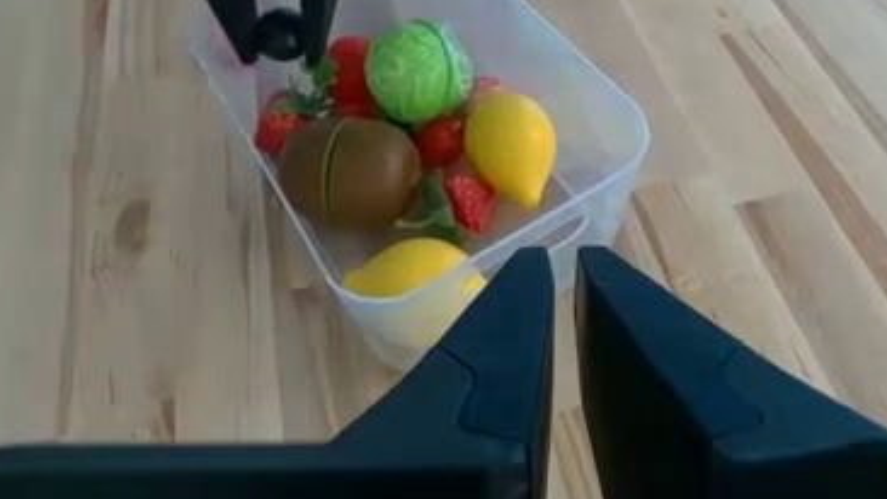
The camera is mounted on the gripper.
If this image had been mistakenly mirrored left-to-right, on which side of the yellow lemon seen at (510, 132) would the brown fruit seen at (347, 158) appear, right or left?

right

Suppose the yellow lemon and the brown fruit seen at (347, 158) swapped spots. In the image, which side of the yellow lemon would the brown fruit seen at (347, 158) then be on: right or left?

right

